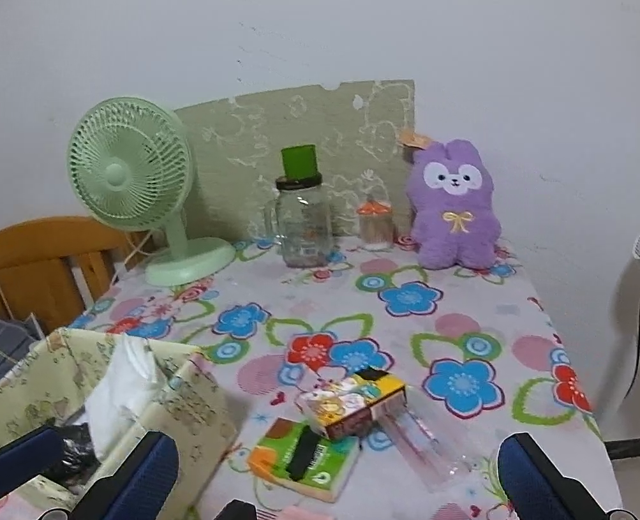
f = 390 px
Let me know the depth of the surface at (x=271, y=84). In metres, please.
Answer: 0.65
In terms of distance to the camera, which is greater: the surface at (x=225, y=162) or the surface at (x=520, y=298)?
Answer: surface at (x=225, y=162)
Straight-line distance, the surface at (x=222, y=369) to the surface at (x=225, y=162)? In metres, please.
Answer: 0.45
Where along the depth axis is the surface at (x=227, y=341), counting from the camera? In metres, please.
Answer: 0.46
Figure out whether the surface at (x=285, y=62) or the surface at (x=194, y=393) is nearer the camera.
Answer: surface at (x=194, y=393)
